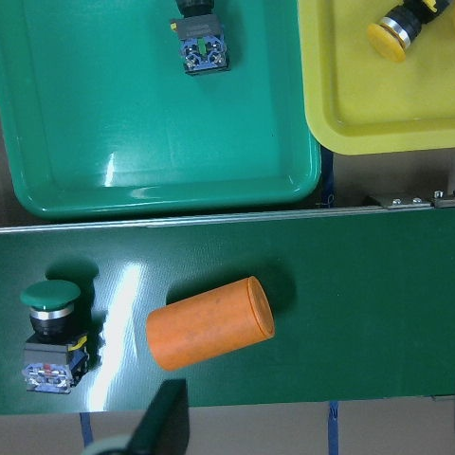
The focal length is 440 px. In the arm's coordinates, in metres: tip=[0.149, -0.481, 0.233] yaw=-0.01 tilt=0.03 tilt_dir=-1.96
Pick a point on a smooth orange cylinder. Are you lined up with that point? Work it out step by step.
Smooth orange cylinder: pixel (228, 318)
Spot straight below the gripper: (305, 272)
Offset right in the picture: about -0.054 m
Offset up in the picture: about -0.024 m
Picture right, in the arm's axes = (cos(yaw), sin(yaw)) = (cos(-0.01), sin(-0.01)) = (1.000, -0.010)
Picture up, in the arm's axes = (-sin(yaw), cos(yaw)) = (0.010, 1.000)
Move = offset right * picture right + offset up * picture up = -0.054 * (1.000, -0.010) + (-0.024) * (0.010, 1.000) = (-0.054, -0.023) m
New position = tip + move = (0.149, -0.481) + (-0.054, -0.023) = (0.095, -0.504) m
Distance to move = sqrt((-0.054)^2 + (-0.023)^2) = 0.059 m
Lined up (within 0.02 m)? 0.059 >= 0.02, so no
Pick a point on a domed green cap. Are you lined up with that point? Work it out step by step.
Domed green cap: pixel (45, 296)
Spot straight below the gripper: (305, 272)
Offset right in the picture: about -0.189 m
Offset up in the picture: about -0.011 m
Picture right, in the arm's axes = (cos(yaw), sin(yaw)) = (cos(-0.01), sin(-0.01)) = (1.000, -0.010)
Picture up, in the arm's axes = (-sin(yaw), cos(yaw)) = (0.010, 1.000)
Move = offset right * picture right + offset up * picture up = -0.189 * (1.000, -0.010) + (-0.011) * (0.010, 1.000) = (-0.189, -0.009) m
New position = tip + move = (0.149, -0.481) + (-0.189, -0.009) = (-0.040, -0.490) m
Distance to move = sqrt((-0.189)^2 + (-0.009)^2) = 0.189 m
Lined up (within 0.02 m)? 0.189 >= 0.02, so no
